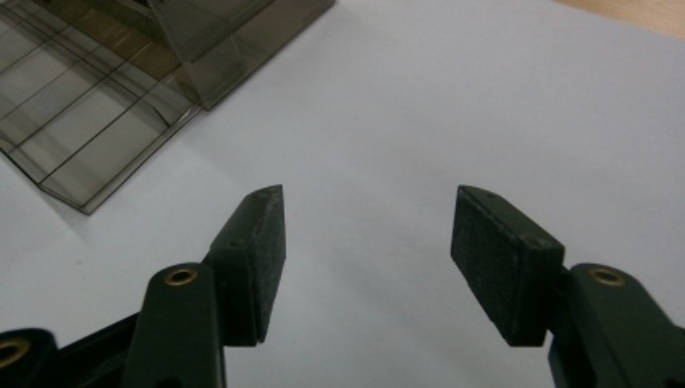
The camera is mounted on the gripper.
(1) From the camera, how far is the spot at (530, 34)? No need to be exact. Tell me briefly.
Solution: It's about 23 cm away.
(2) Checking: how far is the spot at (372, 193) from my camera right now? No need to be exact. Tell me briefly.
Solution: About 18 cm from the camera.
(3) How much farther into the scene does the spot at (49, 71) lie than the spot at (537, 202)? No need to be exact. Tell me briefly.
Solution: Close to 7 cm.
(4) Estimate how far the spot at (25, 274) lies from the spot at (419, 264) in the physical scene. No need to be exact. Tell me briefly.
Solution: Roughly 19 cm in a straight line.
